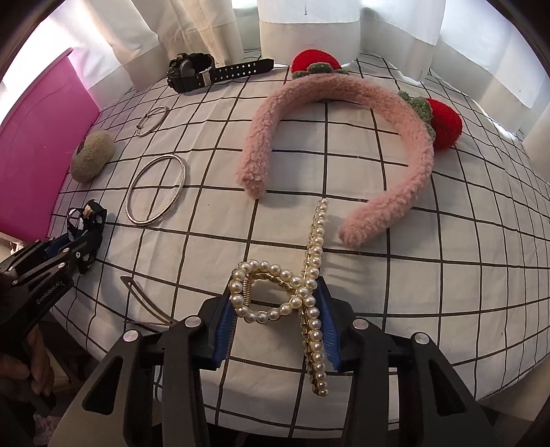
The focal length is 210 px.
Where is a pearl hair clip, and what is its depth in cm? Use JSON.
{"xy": [300, 287], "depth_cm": 10.4}
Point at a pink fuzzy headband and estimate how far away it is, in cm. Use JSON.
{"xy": [382, 210], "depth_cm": 11.3}
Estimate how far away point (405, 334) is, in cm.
10.8
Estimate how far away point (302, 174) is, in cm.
15.4
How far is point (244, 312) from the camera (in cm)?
9.4
